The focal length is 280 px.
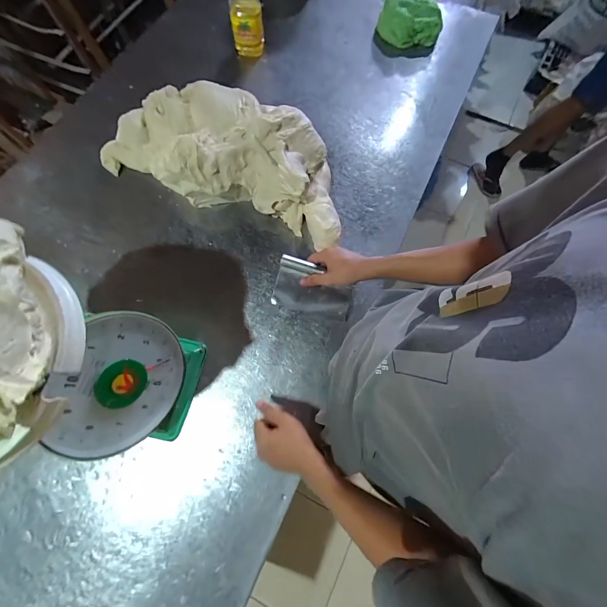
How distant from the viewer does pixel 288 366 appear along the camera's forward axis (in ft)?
1.748

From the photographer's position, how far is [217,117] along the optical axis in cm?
57.1

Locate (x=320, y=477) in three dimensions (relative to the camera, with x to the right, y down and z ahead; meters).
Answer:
(0.023, 0.235, 0.376)

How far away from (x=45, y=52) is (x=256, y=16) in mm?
1536

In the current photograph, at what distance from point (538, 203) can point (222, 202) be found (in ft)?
1.871

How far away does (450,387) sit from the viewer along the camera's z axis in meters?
0.197

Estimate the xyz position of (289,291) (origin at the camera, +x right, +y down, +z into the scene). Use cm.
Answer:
(-2.8, -2.5, 54.8)

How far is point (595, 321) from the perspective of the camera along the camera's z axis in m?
0.146

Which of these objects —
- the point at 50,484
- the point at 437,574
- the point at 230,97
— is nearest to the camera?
the point at 437,574

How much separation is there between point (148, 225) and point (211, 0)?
0.827m

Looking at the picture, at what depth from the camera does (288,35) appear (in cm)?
83.8

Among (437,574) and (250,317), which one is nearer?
(437,574)

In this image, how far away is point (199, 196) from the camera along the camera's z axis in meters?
0.601

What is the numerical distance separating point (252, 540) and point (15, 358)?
42.8 cm

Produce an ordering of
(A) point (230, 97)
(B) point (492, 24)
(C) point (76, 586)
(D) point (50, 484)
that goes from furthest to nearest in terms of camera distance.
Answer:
1. (B) point (492, 24)
2. (A) point (230, 97)
3. (D) point (50, 484)
4. (C) point (76, 586)

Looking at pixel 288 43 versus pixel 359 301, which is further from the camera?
pixel 288 43

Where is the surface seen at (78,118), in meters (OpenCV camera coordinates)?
(-0.572, -0.470, 0.707)

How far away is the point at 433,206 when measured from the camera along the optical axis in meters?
1.710

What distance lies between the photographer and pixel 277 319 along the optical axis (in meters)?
0.556

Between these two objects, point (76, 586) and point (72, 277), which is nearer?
point (76, 586)

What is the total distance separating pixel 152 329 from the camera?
0.448 meters

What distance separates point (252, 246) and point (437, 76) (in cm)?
74.0

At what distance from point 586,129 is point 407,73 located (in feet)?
5.062
